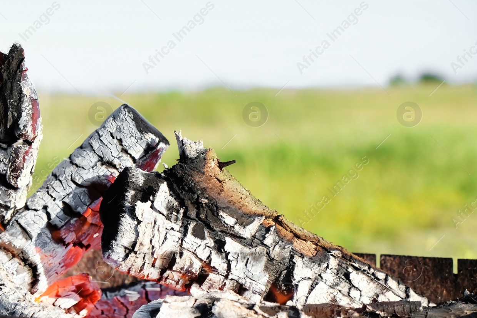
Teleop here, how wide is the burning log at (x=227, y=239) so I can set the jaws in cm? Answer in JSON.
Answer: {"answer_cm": 8.0}
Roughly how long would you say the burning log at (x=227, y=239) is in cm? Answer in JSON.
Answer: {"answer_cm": 25.0}
